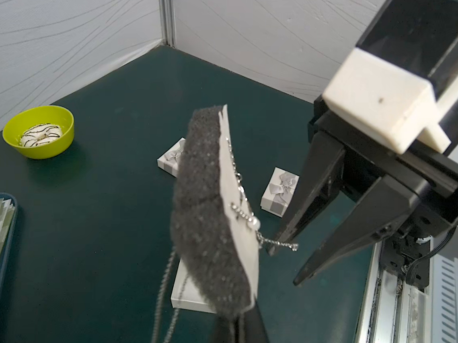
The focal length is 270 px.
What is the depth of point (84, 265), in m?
0.392
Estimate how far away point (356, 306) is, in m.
0.387
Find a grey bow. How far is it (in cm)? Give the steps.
Location: (281, 189)
Edge pixels: (276, 202), (286, 171)
Span in the image = √((286 - 276)² + (202 - 171)²) = 33 px
Actual span ≈ 5.9 cm
Depth = focal length · actual span / span in the image = 270 · 5.9 / 33 = 48.3 cm
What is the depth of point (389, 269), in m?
0.422
